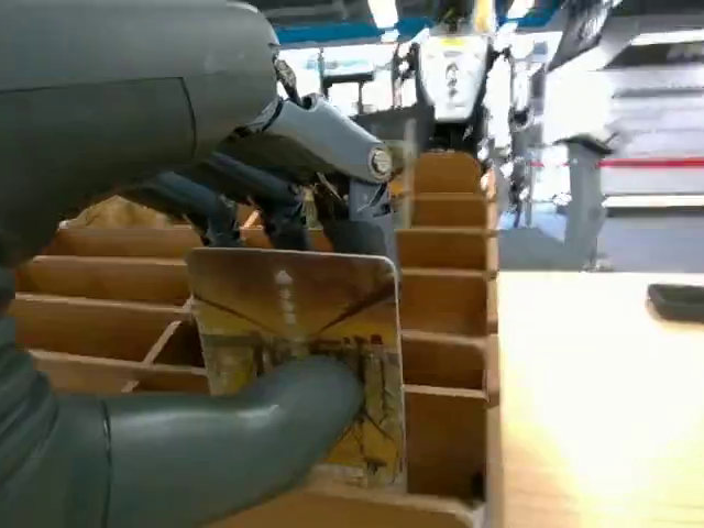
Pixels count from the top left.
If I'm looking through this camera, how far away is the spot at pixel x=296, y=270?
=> 11.1 cm.
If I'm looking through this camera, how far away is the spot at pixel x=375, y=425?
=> 11.4 cm.
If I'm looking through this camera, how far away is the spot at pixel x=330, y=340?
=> 11.3 cm.
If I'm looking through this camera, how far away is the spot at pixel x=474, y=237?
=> 16.8 cm.
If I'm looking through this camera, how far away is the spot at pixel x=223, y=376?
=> 12.2 cm.
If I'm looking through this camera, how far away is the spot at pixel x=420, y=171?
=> 20.8 cm.
